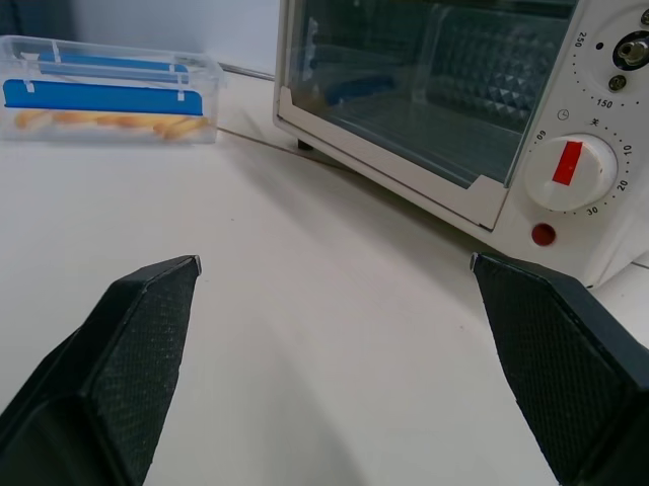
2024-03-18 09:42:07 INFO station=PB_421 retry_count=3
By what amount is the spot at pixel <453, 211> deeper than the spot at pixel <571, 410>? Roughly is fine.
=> 208 millimetres, approximately.
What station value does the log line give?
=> The log line gives the station as PB_421.
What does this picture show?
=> A robot gripper's two black fingers reach over a white surface, with a white toaster oven and a clear plastic container with blue clasps in the background.
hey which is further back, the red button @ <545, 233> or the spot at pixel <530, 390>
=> That would be the red button @ <545, 233>.
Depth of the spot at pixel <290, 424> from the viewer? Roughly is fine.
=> Roughly 147 millimetres.
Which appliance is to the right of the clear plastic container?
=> A white toaster oven is to the right of the container.
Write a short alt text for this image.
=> A gripper's view of a white tabletop with a small oven and a clear plastic box.
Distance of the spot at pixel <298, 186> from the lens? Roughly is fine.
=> 340 millimetres or so.
